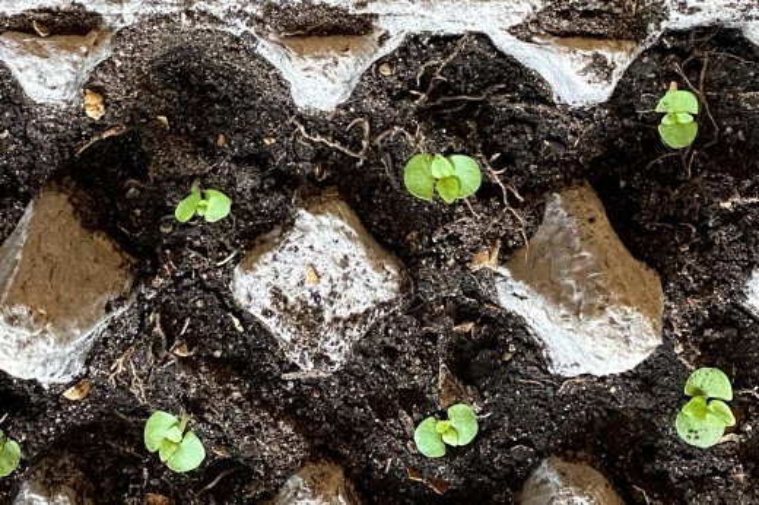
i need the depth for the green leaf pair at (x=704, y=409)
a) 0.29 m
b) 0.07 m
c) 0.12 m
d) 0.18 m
a

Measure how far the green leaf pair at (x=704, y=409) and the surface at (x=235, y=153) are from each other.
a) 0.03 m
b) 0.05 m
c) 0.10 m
c

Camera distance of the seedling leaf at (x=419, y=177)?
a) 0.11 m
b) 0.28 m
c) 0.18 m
b

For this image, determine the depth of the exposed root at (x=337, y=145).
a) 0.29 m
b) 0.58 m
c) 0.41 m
a

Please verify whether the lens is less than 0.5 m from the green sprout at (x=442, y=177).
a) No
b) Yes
b

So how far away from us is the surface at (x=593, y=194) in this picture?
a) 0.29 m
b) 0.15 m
a

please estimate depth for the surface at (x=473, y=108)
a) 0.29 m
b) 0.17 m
a

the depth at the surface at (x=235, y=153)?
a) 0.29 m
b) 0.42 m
a

